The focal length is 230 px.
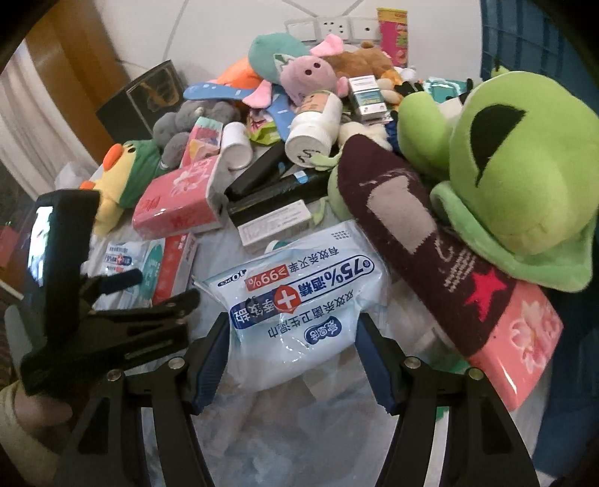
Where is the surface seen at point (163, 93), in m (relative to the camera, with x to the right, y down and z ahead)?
(-0.353, -0.436, 0.431)

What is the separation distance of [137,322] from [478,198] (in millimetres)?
203

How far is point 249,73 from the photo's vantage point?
292 mm

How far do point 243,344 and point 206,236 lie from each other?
0.583ft

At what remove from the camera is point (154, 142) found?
276 millimetres

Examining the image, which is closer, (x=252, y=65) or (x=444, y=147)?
(x=444, y=147)

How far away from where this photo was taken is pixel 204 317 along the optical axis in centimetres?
20.2

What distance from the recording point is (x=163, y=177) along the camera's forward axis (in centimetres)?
25.7

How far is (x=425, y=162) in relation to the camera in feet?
0.472

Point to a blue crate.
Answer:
(524,41)

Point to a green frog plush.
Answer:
[517, 176]

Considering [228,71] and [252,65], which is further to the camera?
[228,71]

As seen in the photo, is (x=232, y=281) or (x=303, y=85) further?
(x=303, y=85)

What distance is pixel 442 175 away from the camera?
0.140m

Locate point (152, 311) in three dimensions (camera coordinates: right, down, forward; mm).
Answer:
(-96, 38, 132)

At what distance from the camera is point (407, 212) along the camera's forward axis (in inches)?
4.51

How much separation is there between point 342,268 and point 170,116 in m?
0.372

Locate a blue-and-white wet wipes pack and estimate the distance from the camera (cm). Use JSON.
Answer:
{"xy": [303, 296], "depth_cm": 11.2}

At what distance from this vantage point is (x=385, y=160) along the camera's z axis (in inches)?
5.83

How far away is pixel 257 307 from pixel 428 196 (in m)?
0.118

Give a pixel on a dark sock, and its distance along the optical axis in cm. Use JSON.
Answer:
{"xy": [412, 232], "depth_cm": 10.8}
